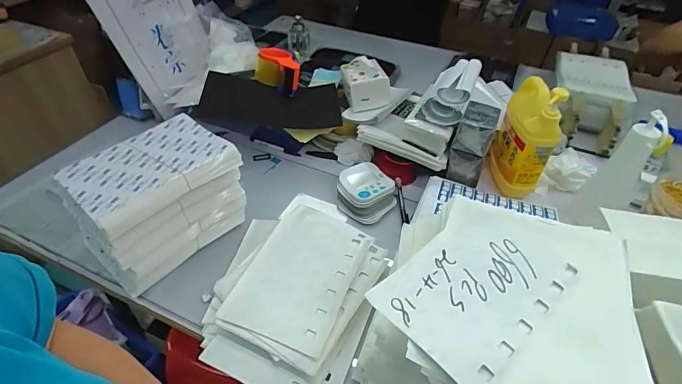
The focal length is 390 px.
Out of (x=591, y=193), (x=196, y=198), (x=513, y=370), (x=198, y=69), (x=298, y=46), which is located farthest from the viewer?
(x=298, y=46)

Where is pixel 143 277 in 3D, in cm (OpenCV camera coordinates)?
(-30.8, 13.3, 61.4)

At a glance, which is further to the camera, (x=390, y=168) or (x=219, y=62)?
(x=219, y=62)

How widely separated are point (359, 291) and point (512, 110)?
468mm

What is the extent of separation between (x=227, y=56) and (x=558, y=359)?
0.862m

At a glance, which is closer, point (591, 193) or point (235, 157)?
point (235, 157)

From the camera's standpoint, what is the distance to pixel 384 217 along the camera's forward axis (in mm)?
755

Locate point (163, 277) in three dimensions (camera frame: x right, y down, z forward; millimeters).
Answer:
(-289, 140, 641)

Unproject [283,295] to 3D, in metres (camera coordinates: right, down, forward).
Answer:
(-0.088, 0.158, 0.604)

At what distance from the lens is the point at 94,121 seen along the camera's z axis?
1.365 m

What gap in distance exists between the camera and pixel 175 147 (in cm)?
62.2

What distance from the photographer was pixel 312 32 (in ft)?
3.554

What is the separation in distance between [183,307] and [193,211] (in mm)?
154

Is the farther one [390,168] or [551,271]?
[390,168]

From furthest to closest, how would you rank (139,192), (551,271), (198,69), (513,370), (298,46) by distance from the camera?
(298,46) > (198,69) > (139,192) > (551,271) > (513,370)

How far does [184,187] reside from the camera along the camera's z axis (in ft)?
1.901

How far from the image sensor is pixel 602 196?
0.752 meters

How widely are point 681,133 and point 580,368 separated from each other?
80.4 centimetres

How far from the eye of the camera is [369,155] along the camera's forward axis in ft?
2.735

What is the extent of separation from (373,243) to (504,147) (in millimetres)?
353

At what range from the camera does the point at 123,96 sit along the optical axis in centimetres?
93.5

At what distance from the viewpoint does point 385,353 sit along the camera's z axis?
47.2cm

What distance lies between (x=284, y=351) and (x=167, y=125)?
1.348ft
